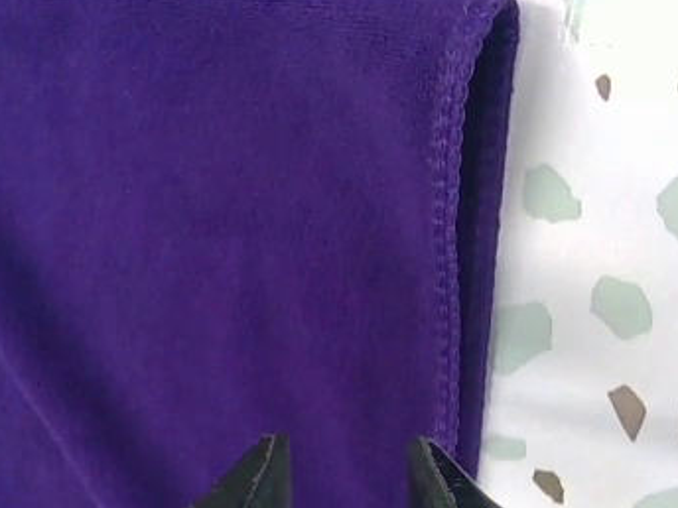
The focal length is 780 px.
What is the current distance between the fingertips and the purple cloth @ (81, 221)? No need to be exact.
12 cm
